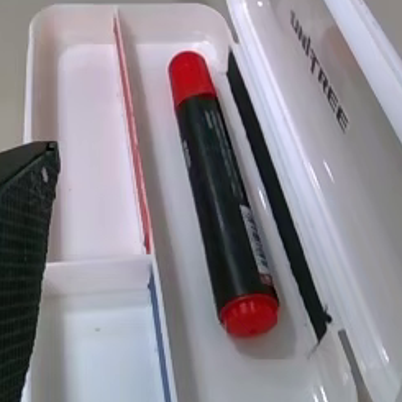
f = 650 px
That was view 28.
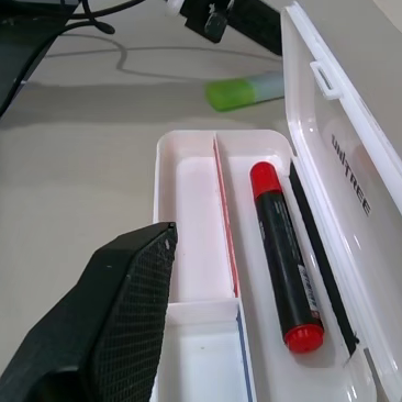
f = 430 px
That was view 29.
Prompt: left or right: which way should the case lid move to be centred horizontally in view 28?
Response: left

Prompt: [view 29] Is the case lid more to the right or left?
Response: right

